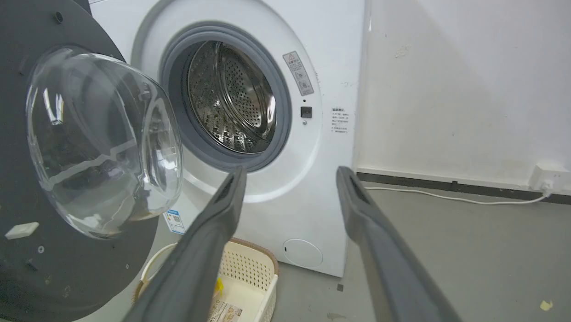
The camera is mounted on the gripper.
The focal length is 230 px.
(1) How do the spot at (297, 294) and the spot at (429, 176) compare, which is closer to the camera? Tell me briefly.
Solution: The nearer one is the spot at (297, 294).
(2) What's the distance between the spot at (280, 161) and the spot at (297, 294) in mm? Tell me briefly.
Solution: approx 375 mm
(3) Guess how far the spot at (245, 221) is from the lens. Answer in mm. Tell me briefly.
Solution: 623 mm.
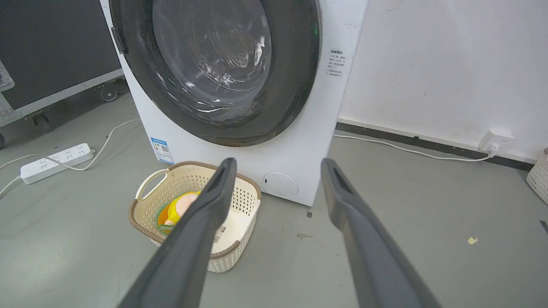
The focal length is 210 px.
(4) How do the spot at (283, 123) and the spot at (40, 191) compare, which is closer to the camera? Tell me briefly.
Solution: The nearer one is the spot at (283, 123).
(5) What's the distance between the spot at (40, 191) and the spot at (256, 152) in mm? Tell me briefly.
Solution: approx 801 mm
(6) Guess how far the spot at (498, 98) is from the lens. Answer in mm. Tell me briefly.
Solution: 762 mm.
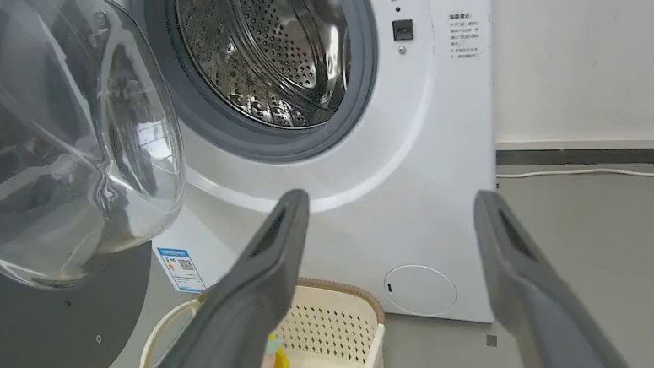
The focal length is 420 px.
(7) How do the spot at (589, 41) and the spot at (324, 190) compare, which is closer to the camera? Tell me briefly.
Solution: The nearer one is the spot at (324, 190).
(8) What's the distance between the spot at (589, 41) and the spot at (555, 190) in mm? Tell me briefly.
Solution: approx 336 mm
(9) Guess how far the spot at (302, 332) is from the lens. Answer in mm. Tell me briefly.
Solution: 664 mm.
